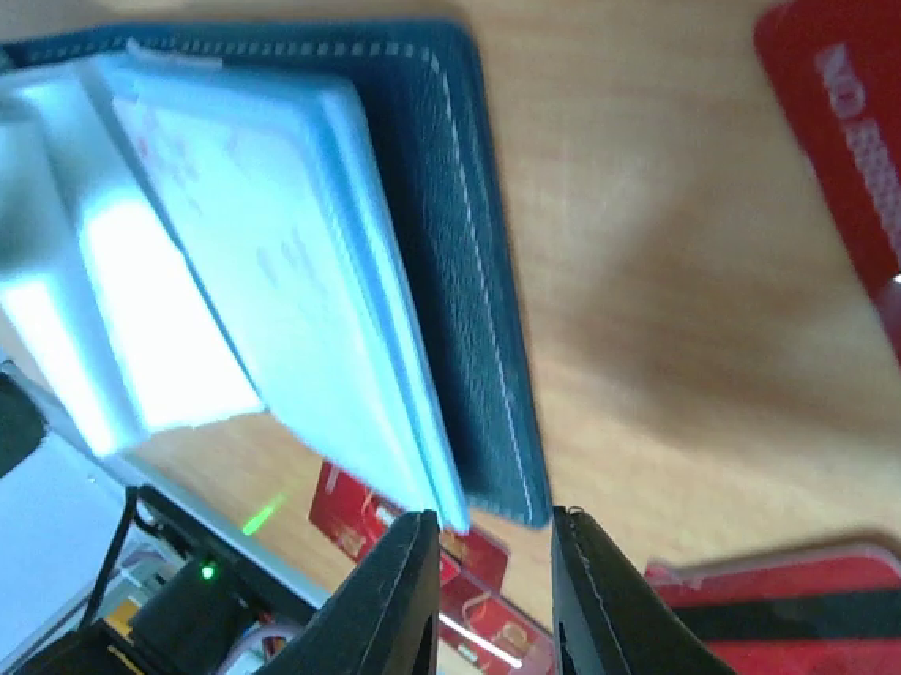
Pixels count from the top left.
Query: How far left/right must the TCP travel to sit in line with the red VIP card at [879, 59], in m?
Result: 0.032 m to the right
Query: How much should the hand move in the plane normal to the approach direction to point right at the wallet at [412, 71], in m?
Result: 0.011 m to the left, then 0.067 m up
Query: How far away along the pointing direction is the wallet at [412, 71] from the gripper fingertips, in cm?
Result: 1.3 cm
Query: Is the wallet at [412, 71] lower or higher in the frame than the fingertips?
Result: higher
